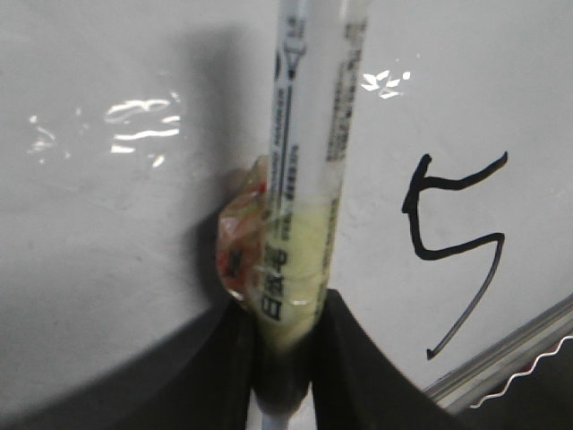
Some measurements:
Input: Can you tell how far the marker at (300, 179) is from the camera?
Output: 8.1 centimetres
Input: Okay, how far behind the surface at (180, 133) does the surface at (530, 187) sit?
Output: 8.1 centimetres
Input: In this photo, does the surface at (535, 317) lie less than 50 centimetres from the point the shot was taken from? Reply YES or NO.
Output: YES
Input: How far is the surface at (292, 75) from me, looking through this camera?
Output: 7.5 centimetres
Input: What's the z-distance of the surface at (39, 108) from the camera?
Output: 8.2 centimetres
Input: Is the surface at (115, 248) more than 20 centimetres from where the picture was taken? Reply YES or NO.
Output: NO
Input: Camera distance of the surface at (305, 330)?
Output: 9.5 centimetres
